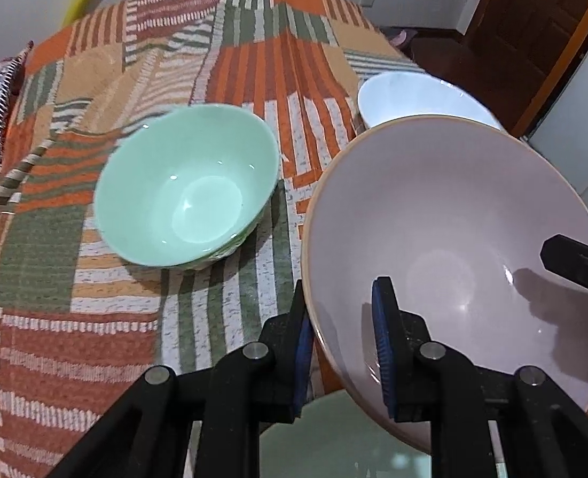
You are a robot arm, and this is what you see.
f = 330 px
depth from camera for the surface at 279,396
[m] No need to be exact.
The depth is 0.07m.
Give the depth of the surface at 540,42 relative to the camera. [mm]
It's roughly 1192mm from the lens.
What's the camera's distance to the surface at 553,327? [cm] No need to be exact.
I'd estimate 13cm.
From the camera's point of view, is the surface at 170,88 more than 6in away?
Yes.
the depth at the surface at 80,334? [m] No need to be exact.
Estimated at 0.20m.
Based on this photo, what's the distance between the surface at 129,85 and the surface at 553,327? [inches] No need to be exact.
roughly 20in
